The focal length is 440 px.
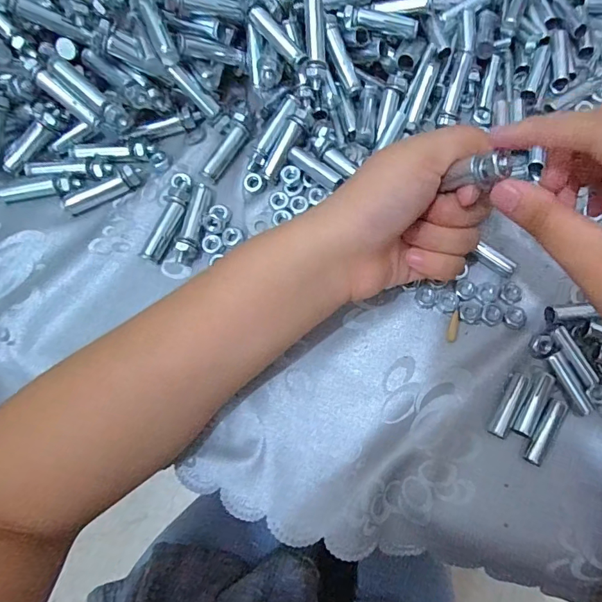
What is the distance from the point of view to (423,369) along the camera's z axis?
0.259m

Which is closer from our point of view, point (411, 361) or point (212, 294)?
point (212, 294)

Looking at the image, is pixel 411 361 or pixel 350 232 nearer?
pixel 350 232

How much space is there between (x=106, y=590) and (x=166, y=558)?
0.066 meters

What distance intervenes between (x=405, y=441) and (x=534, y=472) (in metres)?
0.077

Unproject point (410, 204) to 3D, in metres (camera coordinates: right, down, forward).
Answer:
(0.052, -0.044, 0.198)

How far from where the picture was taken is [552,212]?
0.558ft

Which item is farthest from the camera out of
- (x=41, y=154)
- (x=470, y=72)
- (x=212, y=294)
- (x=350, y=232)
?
(x=41, y=154)

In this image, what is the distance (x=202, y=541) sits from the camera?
16.41 inches

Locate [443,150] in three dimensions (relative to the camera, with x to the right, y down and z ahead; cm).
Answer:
(6.6, -6.8, 19.5)

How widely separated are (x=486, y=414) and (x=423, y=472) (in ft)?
0.166

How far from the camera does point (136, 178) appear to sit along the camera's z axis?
1.032ft

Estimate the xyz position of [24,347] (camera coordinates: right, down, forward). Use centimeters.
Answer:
(-16.4, 3.0, 29.4)

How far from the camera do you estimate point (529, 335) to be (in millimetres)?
253

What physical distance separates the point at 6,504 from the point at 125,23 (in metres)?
0.283

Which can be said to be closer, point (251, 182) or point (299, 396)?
point (299, 396)

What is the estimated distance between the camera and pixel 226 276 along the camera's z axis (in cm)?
22.1

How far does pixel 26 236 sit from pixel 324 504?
0.255m

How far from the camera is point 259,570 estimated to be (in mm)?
388

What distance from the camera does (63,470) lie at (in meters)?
0.224

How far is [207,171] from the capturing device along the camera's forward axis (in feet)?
1.012

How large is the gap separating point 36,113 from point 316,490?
0.977 ft

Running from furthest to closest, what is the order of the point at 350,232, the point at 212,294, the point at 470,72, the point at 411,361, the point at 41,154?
1. the point at 41,154
2. the point at 470,72
3. the point at 411,361
4. the point at 212,294
5. the point at 350,232
